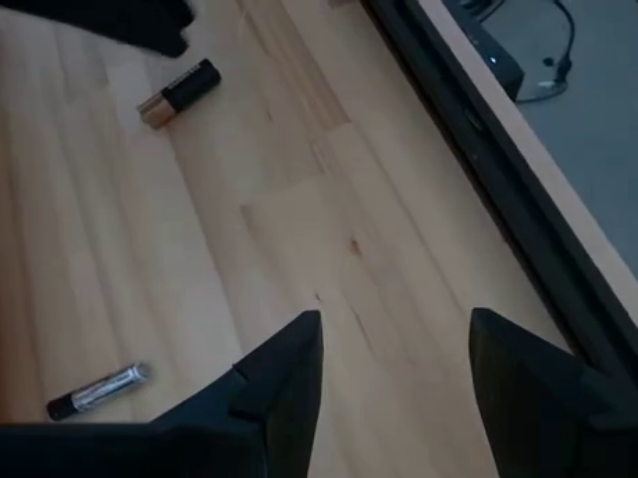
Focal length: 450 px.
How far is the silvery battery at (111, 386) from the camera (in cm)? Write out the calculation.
Actual size ≈ 4.7 cm
Endpoints: (48, 415), (149, 369)
Size in pixels = √((149 - 48)² + (415 - 369)²) = 111 px
Distance from the camera = focal length · actual size / size in pixels = 450 · 4.7 / 111 = 19.1 cm
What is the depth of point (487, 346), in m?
0.089
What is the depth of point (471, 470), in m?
0.178
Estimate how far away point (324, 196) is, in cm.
22.7
